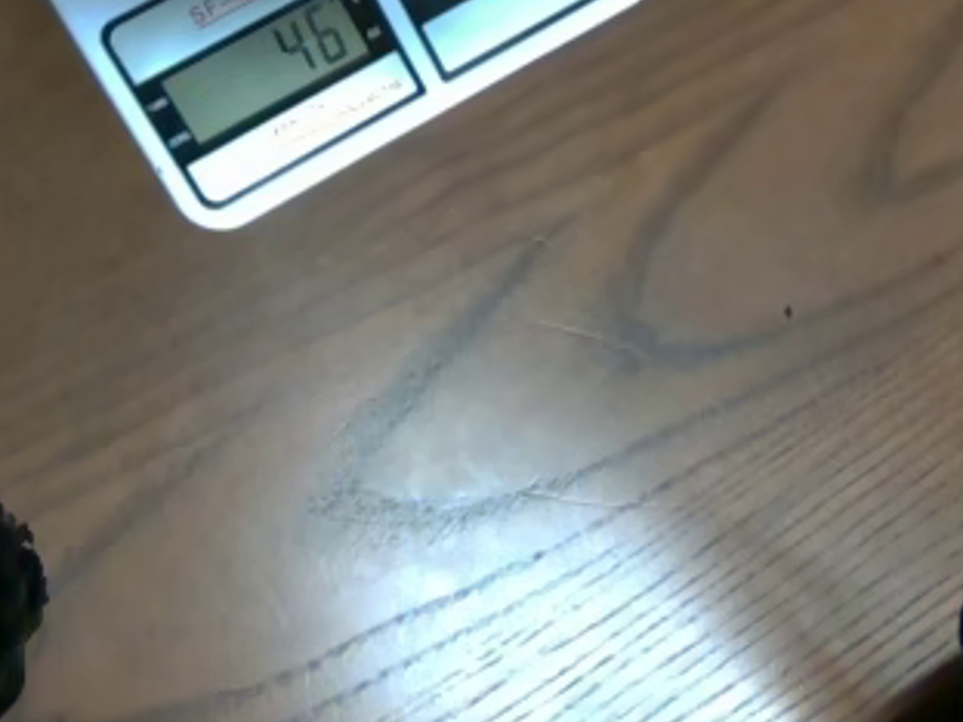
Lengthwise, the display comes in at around 5.2 cm.
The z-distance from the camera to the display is 27.1 cm.
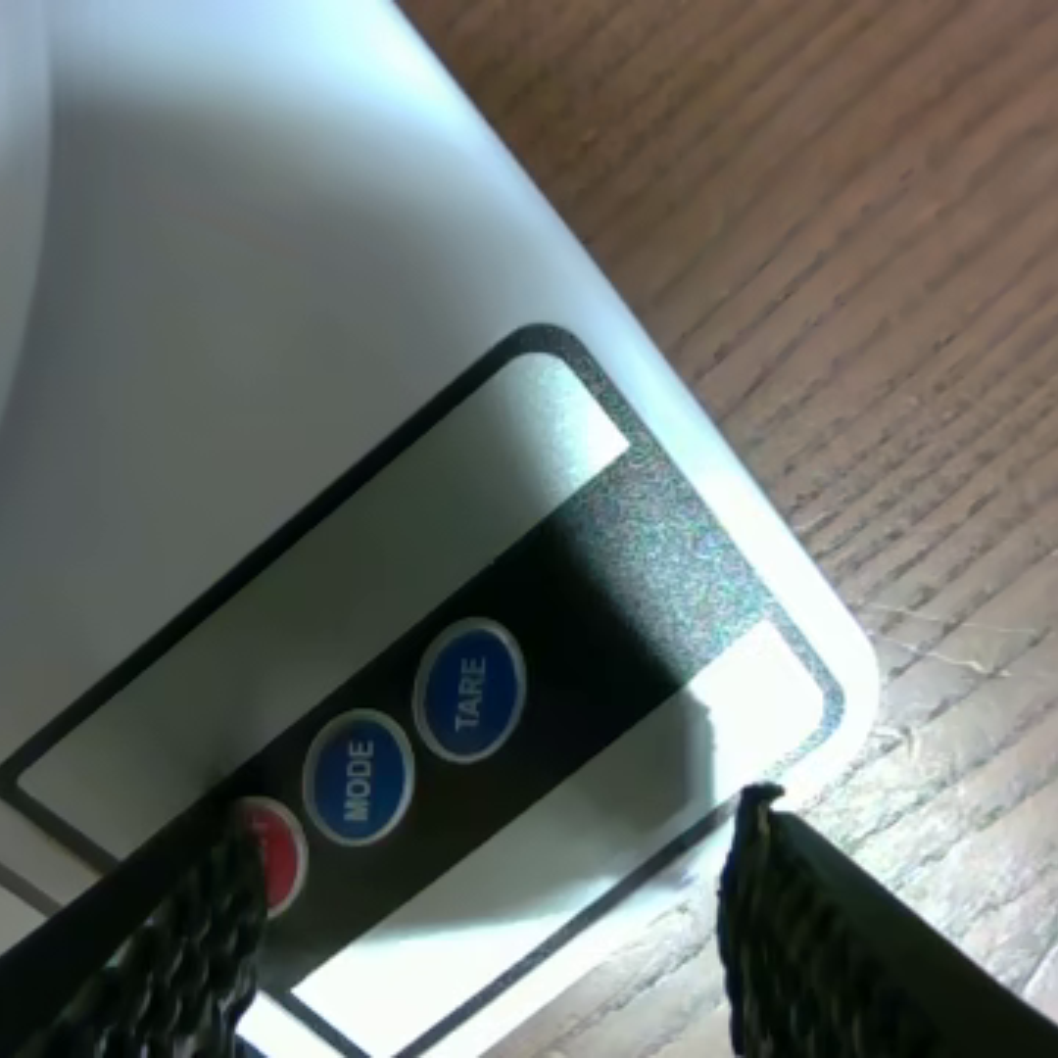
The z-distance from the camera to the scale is 8.8 cm.
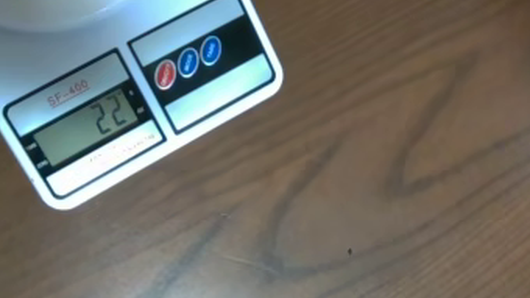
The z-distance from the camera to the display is 27.0 cm.
